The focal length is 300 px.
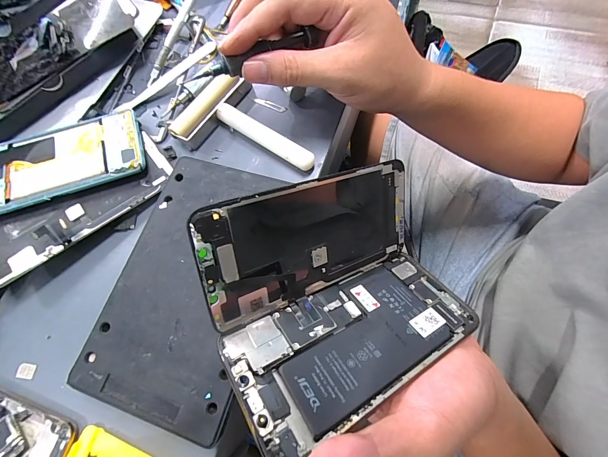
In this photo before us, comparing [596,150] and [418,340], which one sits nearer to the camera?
[418,340]

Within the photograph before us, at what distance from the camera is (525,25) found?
3.849ft

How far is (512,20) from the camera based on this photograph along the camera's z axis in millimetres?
1186

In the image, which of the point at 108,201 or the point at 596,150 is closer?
the point at 108,201

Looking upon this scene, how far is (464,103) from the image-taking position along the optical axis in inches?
10.17

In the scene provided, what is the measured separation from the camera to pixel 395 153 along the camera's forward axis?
0.494m

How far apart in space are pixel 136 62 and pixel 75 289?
0.227m

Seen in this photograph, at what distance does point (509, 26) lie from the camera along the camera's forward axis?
1176 millimetres

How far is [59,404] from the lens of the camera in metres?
0.202

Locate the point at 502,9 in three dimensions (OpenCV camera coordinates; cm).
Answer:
(81.8, -90.3, 121.8)

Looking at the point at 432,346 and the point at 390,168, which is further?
the point at 390,168

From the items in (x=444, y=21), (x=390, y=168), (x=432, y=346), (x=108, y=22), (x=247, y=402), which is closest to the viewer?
(x=247, y=402)

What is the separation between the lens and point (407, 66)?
8.50 inches

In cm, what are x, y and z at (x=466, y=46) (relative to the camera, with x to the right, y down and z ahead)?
(65.2, -72.9, 118.8)

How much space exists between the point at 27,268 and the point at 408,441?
272mm

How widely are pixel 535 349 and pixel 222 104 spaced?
0.370 m

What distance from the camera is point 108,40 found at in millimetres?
273

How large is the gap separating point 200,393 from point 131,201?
0.156 metres

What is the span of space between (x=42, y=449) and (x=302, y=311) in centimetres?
19.6

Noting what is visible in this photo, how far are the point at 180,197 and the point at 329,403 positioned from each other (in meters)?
0.177

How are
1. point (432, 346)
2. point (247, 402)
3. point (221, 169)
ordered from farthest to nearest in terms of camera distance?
point (221, 169), point (432, 346), point (247, 402)

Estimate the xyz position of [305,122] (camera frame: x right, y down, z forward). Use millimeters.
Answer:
(1, -94, 262)

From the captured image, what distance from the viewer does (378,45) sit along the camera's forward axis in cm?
20.1
